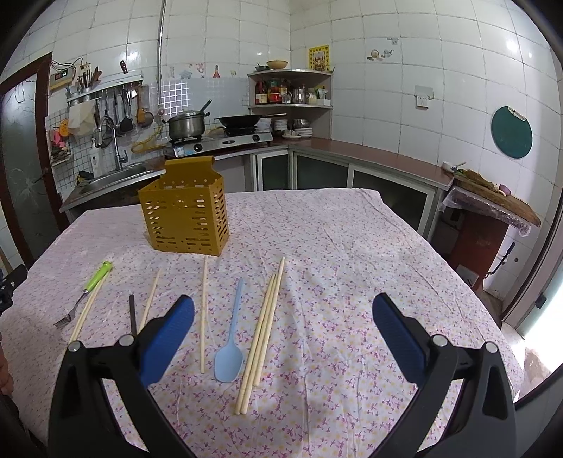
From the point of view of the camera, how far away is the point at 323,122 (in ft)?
6.06

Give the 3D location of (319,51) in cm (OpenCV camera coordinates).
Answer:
(35.3, -170.9, 150.4)

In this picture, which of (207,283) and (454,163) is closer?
(207,283)

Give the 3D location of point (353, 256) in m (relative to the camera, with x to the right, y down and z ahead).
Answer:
(0.131, 0.046, 0.384)

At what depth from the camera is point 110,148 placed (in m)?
1.11

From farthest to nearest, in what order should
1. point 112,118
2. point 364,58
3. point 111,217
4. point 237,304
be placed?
point 364,58, point 112,118, point 111,217, point 237,304

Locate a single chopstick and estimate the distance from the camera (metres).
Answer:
(203,313), 0.271 metres

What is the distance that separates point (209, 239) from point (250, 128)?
1311 millimetres

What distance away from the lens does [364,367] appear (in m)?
0.20

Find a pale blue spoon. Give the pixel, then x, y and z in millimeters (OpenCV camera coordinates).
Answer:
[232,335], at (-63, 131, 248)

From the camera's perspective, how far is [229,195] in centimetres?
63.7

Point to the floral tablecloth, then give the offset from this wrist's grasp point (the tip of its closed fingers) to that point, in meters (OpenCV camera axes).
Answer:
[334, 246], offset (0.100, -0.007, 0.283)

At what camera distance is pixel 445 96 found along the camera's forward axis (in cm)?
94.8

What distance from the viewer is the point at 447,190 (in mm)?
854

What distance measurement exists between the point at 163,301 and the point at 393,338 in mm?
317

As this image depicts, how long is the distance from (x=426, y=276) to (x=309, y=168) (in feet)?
4.23

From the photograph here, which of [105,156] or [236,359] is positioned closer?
[236,359]

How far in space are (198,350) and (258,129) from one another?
1.85m

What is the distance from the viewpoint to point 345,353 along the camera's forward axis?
0.718ft

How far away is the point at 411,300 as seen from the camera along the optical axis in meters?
0.28

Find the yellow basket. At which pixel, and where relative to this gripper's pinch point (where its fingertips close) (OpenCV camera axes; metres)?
[184, 220], offset (-0.173, -0.056, 0.228)

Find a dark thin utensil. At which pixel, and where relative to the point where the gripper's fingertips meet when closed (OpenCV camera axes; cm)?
(132, 313), offset (-22.9, 8.9, 12.6)
